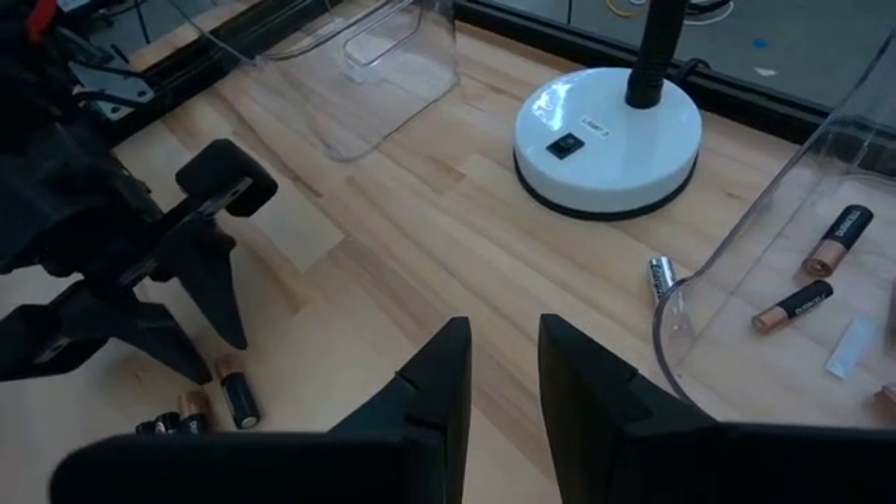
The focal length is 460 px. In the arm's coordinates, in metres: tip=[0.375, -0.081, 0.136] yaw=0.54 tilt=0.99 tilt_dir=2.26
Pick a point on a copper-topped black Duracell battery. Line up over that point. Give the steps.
Copper-topped black Duracell battery: pixel (844, 231)
Spot straight below the gripper: (538, 455)
Gap right in the image ≈ 0.177 m
Gap up in the image ≈ 0.103 m
Image right, in the arm's axes = (cos(yaw), sin(yaw)) = (cos(0.54), sin(0.54)) = (0.858, 0.514)
Image up, in the arm's axes = (-sin(yaw), cos(yaw)) = (-0.514, 0.858)
Move = gap right × image right + gap up × image up = 0.177 × (0.858, 0.514) + 0.103 × (-0.514, 0.858) = (0.099, 0.179) m
Goal = tip + move = (0.375, -0.081) + (0.099, 0.179) = (0.474, 0.098) m
Length of the move = √(0.099² + 0.179²) = 0.205 m
Lined up already (within 0.02 m)? 0.205 ≥ 0.02, so no
